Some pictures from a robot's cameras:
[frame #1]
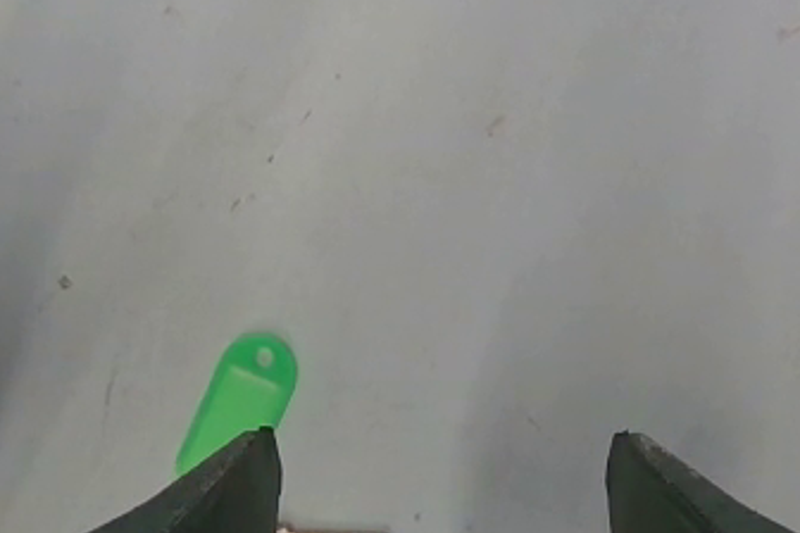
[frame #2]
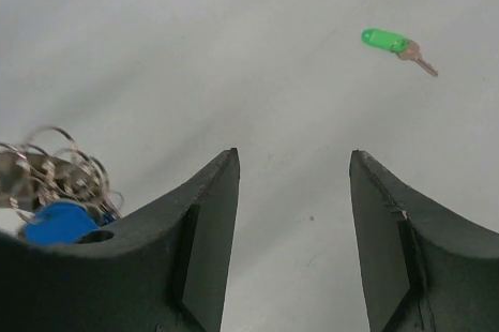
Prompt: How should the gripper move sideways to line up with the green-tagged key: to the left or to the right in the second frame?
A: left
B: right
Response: B

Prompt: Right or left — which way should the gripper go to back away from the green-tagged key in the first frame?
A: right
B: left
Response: A

